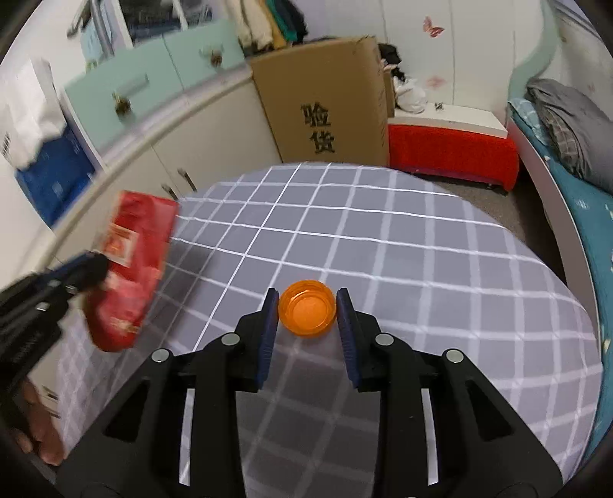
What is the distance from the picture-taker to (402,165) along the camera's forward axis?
1.206 metres

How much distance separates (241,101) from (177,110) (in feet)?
0.830

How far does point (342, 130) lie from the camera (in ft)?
2.730

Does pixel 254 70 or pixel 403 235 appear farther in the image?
pixel 254 70

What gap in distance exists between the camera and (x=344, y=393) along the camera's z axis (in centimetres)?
11.6

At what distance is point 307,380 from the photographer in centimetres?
12.6

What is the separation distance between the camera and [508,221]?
92.0cm

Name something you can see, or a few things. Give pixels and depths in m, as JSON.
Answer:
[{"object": "orange bottle cap", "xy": [307, 313], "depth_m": 0.119}, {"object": "bag", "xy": [132, 268], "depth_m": 0.128}, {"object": "desk", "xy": [383, 238], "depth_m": 0.184}]

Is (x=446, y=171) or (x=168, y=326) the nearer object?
(x=168, y=326)

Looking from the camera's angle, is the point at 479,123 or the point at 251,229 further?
the point at 479,123

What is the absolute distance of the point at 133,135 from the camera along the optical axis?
0.512 meters

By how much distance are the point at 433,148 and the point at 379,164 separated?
0.419 meters

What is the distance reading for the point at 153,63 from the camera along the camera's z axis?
0.468 meters

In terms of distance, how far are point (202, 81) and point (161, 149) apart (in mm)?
361

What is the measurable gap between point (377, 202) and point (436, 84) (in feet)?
4.537

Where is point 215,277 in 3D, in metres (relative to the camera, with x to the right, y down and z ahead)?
(-0.083, 0.037, 0.198)

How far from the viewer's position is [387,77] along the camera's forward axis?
3.048ft

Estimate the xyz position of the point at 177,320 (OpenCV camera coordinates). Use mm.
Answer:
(-115, 74, 175)
